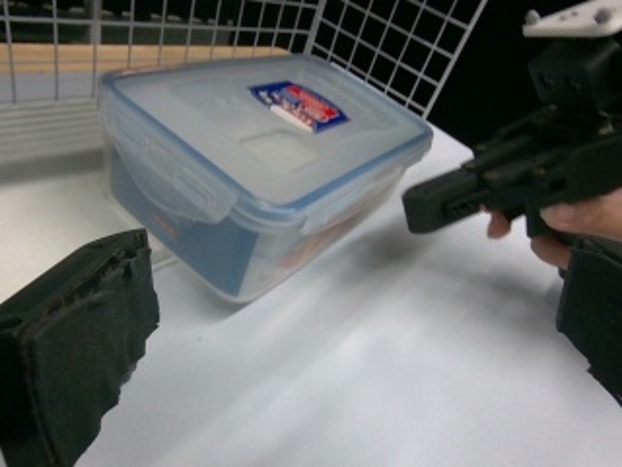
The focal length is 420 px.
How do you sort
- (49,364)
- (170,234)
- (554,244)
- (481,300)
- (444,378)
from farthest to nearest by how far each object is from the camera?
(481,300) → (554,244) → (444,378) → (170,234) → (49,364)

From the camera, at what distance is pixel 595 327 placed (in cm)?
8.0

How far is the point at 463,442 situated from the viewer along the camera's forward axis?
211 millimetres

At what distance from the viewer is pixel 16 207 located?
214 millimetres

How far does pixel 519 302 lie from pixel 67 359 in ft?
1.074

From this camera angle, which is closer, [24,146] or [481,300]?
[24,146]

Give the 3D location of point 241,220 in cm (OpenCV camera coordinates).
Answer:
(-2.9, -0.5, 17.9)

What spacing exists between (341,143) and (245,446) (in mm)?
158

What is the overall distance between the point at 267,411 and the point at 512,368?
16.4 centimetres

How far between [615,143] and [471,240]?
0.173 m

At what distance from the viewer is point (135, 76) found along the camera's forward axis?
0.215 m

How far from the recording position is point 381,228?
0.336 m

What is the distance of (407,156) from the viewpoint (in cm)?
25.3

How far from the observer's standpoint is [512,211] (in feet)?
0.826

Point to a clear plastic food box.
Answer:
[265,166]

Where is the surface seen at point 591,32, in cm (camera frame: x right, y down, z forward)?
(13.0, -9.3, 19.2)

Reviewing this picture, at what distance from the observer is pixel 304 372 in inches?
8.38

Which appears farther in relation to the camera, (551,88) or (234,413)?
(551,88)
